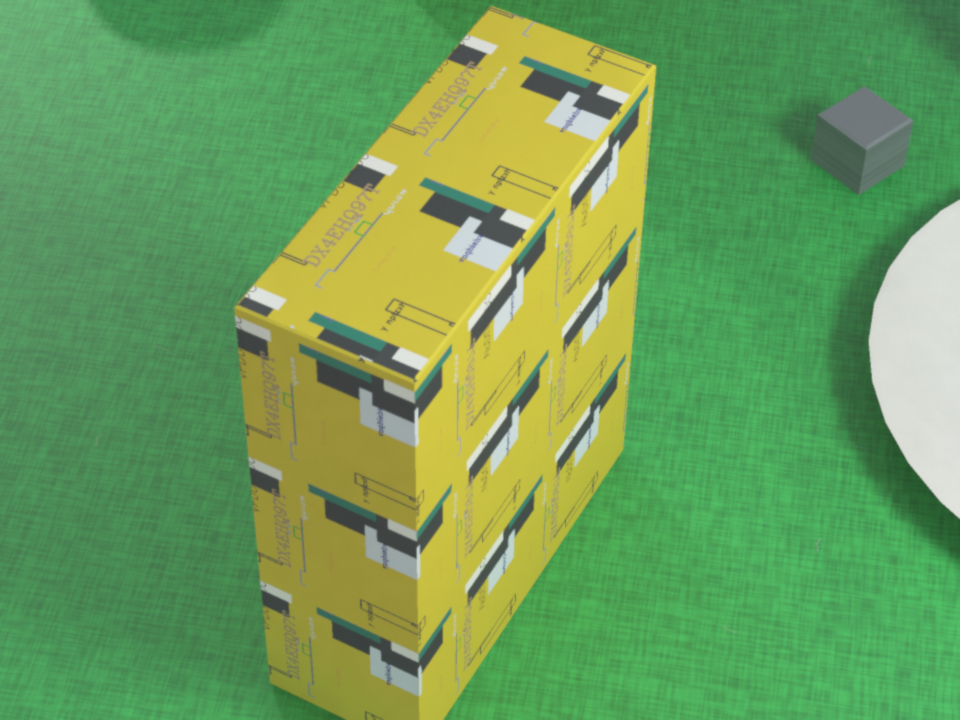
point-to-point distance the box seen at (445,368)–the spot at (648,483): 9.1 inches
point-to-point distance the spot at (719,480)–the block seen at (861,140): 7.1 inches
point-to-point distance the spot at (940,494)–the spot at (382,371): 11.3 inches
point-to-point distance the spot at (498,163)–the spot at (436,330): 2.9 inches
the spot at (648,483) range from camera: 36.8 inches
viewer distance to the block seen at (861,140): 40.3 inches
